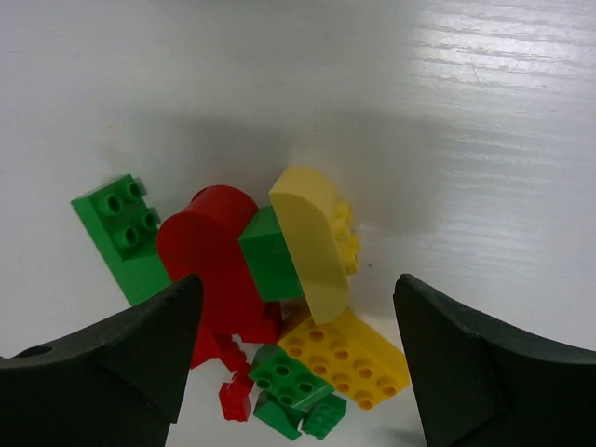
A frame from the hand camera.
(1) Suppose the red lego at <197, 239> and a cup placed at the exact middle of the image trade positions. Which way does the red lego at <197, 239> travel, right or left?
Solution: right
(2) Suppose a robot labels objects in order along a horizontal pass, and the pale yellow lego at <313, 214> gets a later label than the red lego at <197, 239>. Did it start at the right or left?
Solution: left
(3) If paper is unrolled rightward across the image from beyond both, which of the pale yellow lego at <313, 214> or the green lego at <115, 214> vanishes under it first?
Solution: the green lego
